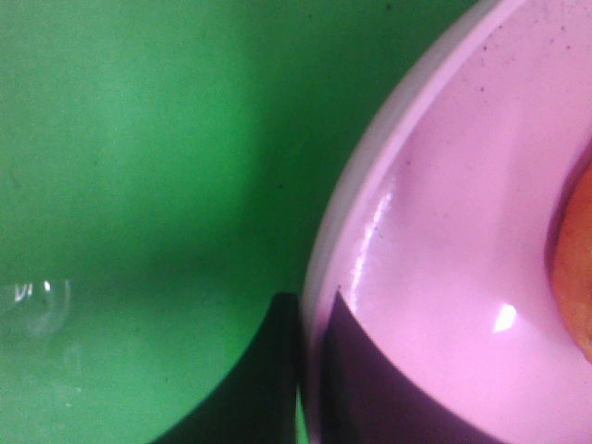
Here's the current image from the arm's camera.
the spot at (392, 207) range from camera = 12.1 cm
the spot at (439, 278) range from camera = 13.0 cm
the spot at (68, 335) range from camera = 12.5 cm
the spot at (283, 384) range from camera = 7.7 cm
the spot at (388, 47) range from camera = 12.4 cm
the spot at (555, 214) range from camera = 13.4 cm
